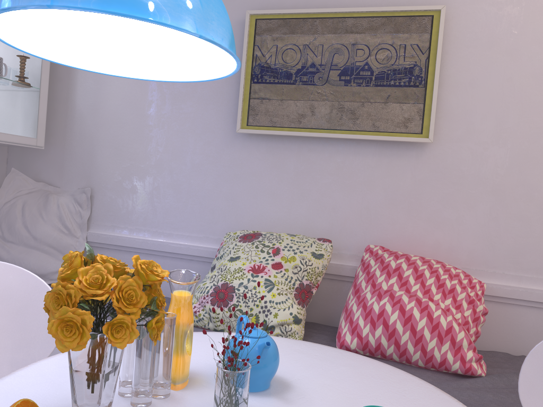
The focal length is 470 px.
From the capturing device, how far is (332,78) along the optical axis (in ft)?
7.55

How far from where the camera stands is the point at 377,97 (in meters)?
2.24

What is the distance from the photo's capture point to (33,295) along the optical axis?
139cm

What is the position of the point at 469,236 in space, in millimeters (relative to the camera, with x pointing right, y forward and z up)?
(919, 2189, -152)

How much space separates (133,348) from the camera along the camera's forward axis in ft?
3.43

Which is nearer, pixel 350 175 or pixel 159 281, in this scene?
pixel 159 281

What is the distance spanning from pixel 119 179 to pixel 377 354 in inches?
67.9

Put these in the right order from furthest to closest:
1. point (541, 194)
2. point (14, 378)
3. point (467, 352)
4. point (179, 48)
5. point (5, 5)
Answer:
point (541, 194) > point (467, 352) > point (179, 48) > point (14, 378) > point (5, 5)

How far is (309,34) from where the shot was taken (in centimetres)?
233

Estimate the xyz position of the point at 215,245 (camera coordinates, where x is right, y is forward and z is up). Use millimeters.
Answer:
(-305, 2544, -225)

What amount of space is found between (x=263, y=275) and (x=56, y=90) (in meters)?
1.80

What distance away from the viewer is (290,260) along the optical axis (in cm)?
210

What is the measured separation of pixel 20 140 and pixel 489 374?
99.2 inches

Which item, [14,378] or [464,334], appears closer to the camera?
[14,378]

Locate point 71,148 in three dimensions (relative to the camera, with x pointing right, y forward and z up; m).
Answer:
(-1.20, 2.81, 0.33)

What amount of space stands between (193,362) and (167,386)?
229mm

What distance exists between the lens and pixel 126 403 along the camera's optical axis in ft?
3.35

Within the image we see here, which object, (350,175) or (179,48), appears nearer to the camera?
(179,48)

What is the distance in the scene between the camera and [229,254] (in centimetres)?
220

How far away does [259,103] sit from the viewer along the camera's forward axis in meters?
2.41

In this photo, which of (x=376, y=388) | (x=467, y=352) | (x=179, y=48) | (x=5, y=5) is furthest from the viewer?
(x=467, y=352)

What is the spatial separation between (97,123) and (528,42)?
90.0 inches

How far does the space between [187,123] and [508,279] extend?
70.4 inches
